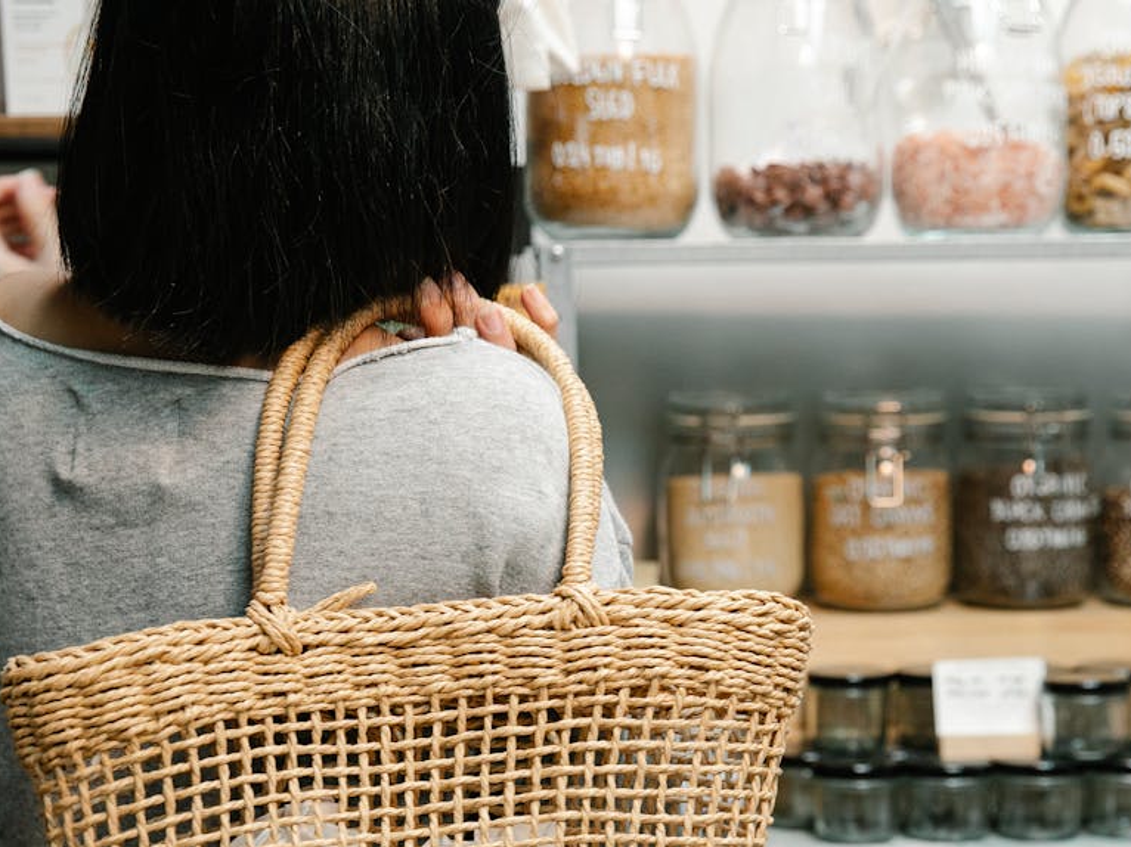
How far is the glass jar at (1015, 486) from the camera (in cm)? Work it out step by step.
Endpoints: (1026, 390), (1023, 610)
True size ≈ 19.6 cm
Apparent size = √((1026 - 1023)² + (610 - 390)²) = 220 px
Focal length ≈ 1840 px
Distance = focal length · true size / apparent size = 1840 · 19.6 / 220 = 163.9 cm
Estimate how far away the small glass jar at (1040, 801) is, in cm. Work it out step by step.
Endpoints: (994, 801), (1085, 801)
True size ≈ 7.9 cm
Apparent size = 1085 - 994 = 91 px
Distance = focal length · true size / apparent size = 1840 · 7.9 / 91 = 159.7 cm
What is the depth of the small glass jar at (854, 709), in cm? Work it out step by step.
Endpoints: (848, 671), (848, 759)
True size ≈ 7.8 cm
Apparent size = 759 - 671 = 88 px
Distance = focal length · true size / apparent size = 1840 · 7.8 / 88 = 163.1 cm
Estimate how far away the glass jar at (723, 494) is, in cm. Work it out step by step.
Endpoints: (726, 392), (726, 590)
True size ≈ 17.4 cm
Apparent size = 590 - 392 = 198 px
Distance = focal length · true size / apparent size = 1840 · 17.4 / 198 = 161.7 cm
